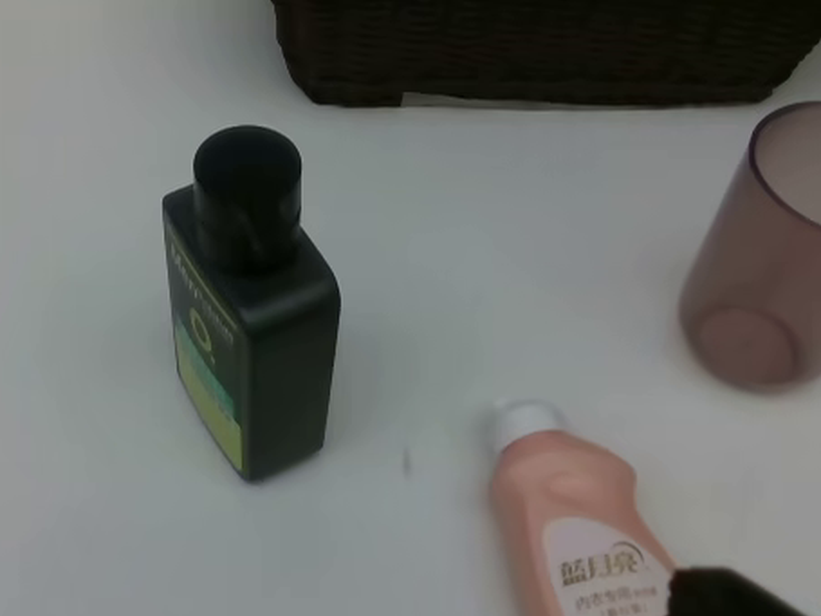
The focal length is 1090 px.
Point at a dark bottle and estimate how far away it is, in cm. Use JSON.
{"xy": [255, 300], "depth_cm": 34.1}
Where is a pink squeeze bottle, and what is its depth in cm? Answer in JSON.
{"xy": [592, 571], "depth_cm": 36.8}
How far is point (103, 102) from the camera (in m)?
0.548
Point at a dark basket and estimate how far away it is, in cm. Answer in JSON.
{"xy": [616, 4], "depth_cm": 48.3}
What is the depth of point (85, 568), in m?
0.403
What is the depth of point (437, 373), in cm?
45.6
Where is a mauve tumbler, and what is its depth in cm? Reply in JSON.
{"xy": [760, 297], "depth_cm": 40.5}
